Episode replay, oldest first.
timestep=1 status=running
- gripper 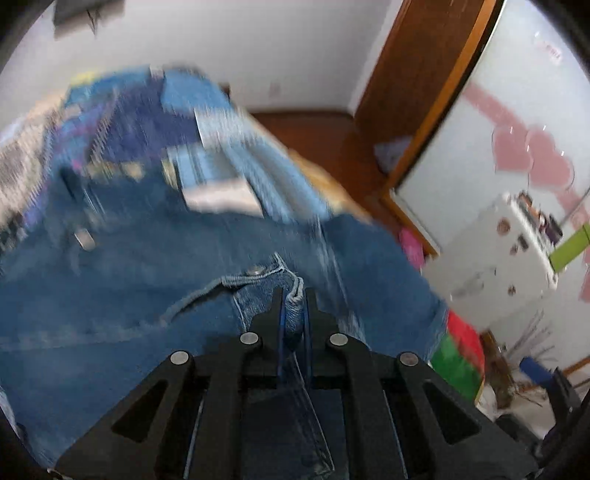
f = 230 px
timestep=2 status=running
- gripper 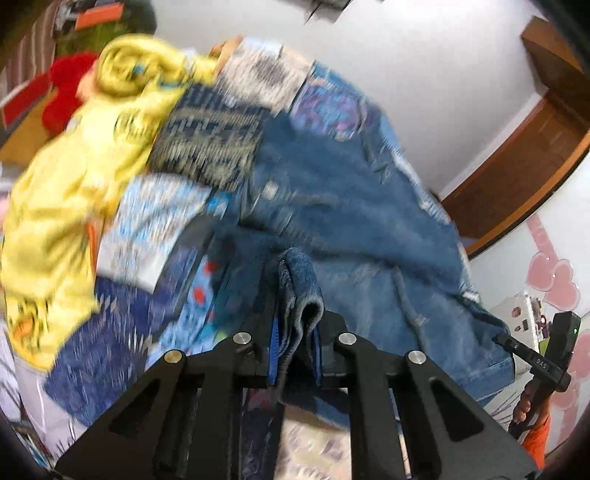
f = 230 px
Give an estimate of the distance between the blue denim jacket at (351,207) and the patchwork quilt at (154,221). 10.0 in
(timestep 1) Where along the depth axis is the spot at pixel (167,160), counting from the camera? 12.2 in
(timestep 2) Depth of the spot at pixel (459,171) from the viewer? 72.9 in
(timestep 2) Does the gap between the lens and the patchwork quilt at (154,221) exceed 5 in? Yes
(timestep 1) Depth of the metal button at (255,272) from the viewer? 7.7 in
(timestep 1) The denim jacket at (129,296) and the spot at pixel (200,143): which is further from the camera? The spot at pixel (200,143)
